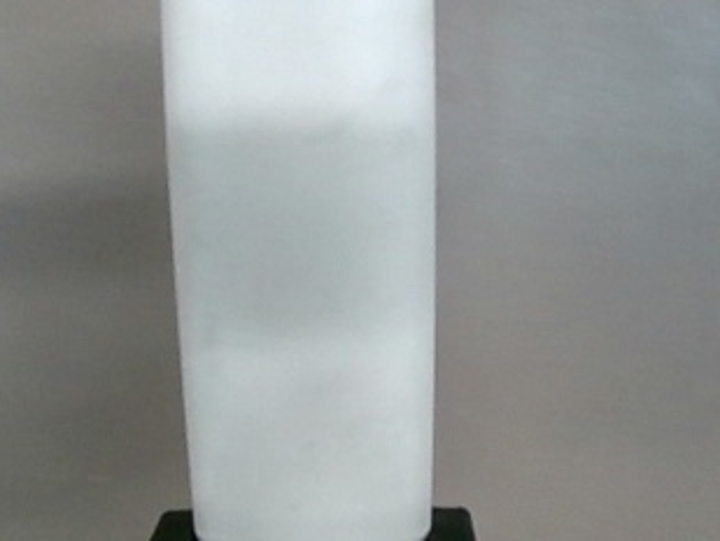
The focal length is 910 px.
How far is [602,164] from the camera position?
0.307 metres

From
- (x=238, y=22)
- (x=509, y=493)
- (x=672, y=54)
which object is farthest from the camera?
(x=509, y=493)

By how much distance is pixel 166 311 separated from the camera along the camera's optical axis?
31.5cm

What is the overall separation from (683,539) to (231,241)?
0.853ft

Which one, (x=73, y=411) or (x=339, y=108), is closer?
(x=339, y=108)

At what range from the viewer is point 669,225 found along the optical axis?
0.310 meters

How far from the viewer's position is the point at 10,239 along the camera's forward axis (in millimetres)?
311

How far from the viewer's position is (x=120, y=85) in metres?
0.303

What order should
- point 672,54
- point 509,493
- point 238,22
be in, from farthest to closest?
point 509,493 > point 672,54 > point 238,22

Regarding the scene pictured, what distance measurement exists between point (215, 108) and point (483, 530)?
0.795ft

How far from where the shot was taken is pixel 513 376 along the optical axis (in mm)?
318

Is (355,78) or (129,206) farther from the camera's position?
(129,206)

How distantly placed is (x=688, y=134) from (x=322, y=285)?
22.0 centimetres

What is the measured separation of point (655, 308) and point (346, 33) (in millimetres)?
227

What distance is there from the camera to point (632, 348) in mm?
316

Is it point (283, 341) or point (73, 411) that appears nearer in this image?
point (283, 341)

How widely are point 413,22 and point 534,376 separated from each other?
21.3 centimetres

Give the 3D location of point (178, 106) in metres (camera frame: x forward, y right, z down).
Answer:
(0.128, -0.026, -0.023)

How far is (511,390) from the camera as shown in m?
0.319

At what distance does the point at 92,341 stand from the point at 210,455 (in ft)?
0.632

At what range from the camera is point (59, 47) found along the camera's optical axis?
30.1 centimetres

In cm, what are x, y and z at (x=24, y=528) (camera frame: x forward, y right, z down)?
(32.7, -12.0, 9.2)

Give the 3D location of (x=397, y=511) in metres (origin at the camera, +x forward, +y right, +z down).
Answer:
(0.137, 0.006, 0.036)
